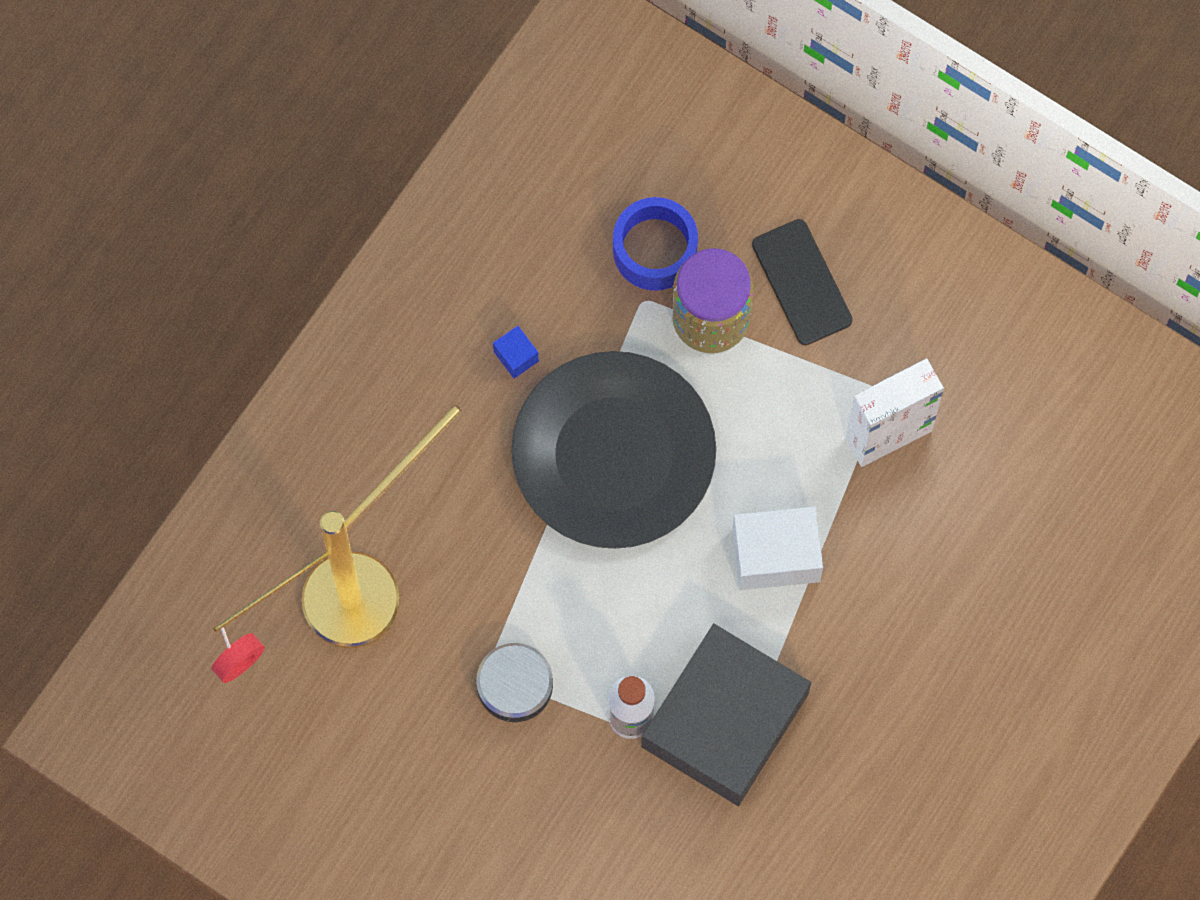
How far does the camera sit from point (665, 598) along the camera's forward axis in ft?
16.11

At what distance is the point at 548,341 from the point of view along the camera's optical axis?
4993 mm

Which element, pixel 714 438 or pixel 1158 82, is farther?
pixel 1158 82

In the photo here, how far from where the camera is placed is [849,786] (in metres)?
4.86

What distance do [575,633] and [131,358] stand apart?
1.01 metres

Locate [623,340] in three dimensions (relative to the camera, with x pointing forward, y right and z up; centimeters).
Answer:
(499.3, 2.7, 12.5)

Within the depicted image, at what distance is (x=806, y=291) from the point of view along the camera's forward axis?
500.0 centimetres

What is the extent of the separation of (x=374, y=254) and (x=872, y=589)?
2.268 ft

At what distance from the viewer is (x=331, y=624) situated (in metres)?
4.89

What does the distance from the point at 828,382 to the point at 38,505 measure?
117.5 cm

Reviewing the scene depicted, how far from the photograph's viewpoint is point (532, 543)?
493.0cm

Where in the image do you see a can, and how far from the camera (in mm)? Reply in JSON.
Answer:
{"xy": [514, 682], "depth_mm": 4851}

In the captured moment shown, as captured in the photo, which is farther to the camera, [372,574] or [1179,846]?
[1179,846]

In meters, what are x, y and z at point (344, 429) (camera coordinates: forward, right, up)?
(4.965, -0.291, 0.023)

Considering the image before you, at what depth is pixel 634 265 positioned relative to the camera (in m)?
4.97

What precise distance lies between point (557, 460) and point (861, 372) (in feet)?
1.19

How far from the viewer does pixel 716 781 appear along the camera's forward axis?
15.720 feet

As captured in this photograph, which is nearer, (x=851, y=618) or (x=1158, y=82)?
(x=851, y=618)
